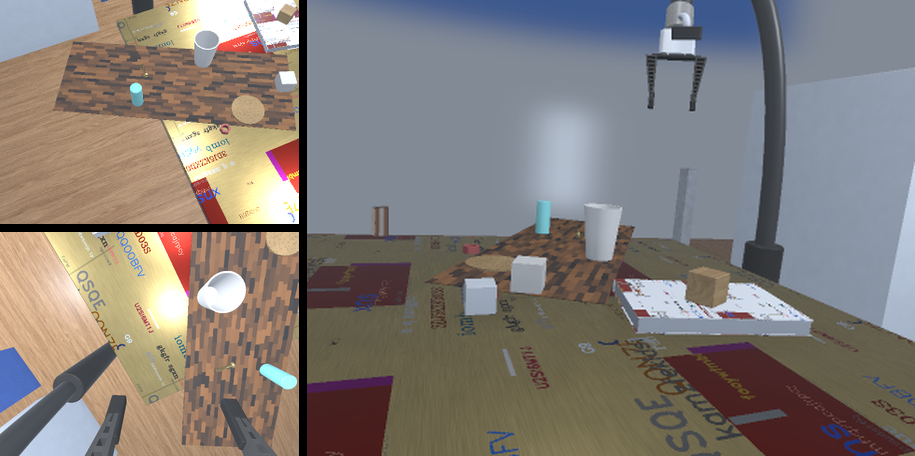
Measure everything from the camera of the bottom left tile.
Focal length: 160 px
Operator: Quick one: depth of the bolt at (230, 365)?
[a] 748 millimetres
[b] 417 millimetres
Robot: [b]
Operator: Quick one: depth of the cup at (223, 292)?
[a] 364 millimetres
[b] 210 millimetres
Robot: [a]
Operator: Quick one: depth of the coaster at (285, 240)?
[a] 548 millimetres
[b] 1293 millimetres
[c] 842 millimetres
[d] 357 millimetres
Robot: [d]
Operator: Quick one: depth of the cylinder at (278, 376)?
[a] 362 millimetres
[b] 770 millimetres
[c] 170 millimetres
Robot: [a]
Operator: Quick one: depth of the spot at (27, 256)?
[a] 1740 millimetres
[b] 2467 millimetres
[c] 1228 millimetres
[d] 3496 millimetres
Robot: [c]
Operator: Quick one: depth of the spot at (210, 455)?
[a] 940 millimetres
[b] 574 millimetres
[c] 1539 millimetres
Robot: [c]
